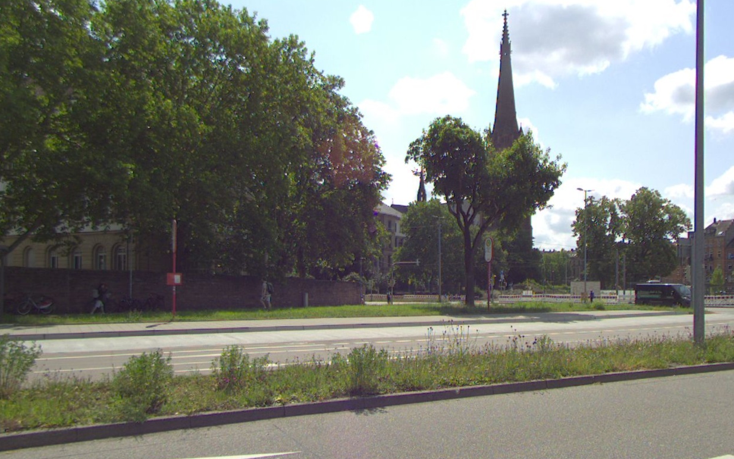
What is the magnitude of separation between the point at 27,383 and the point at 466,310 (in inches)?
875

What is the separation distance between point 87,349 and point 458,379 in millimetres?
9830

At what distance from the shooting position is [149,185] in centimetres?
2824

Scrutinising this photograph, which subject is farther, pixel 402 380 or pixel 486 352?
pixel 486 352

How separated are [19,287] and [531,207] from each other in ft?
91.4

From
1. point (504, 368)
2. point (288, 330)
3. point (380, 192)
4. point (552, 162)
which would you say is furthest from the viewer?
point (380, 192)

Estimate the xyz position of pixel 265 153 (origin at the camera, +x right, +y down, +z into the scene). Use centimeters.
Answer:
(-621, -442, 3647)

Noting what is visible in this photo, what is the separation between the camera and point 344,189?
46.7m

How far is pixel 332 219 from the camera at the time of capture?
4430 cm

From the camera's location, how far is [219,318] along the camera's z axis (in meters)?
21.2

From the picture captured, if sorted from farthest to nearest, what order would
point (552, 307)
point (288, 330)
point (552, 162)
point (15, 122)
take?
point (552, 162), point (552, 307), point (15, 122), point (288, 330)

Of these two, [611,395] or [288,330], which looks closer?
[611,395]

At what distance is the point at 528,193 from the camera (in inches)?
1288

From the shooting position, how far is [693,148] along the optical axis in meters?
12.3

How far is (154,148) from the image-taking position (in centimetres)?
2985

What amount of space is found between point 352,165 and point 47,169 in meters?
23.3

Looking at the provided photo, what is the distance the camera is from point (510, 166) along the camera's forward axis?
1295 inches

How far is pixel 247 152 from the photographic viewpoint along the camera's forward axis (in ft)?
113

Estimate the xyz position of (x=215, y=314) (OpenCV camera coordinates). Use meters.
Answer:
(-5.75, 3.12, 22.17)

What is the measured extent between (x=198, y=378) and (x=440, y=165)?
28.6 meters

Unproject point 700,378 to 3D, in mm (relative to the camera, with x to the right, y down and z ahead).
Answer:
(5204, 2218, 8915)

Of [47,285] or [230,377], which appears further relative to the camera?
[47,285]

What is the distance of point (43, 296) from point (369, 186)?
2619cm
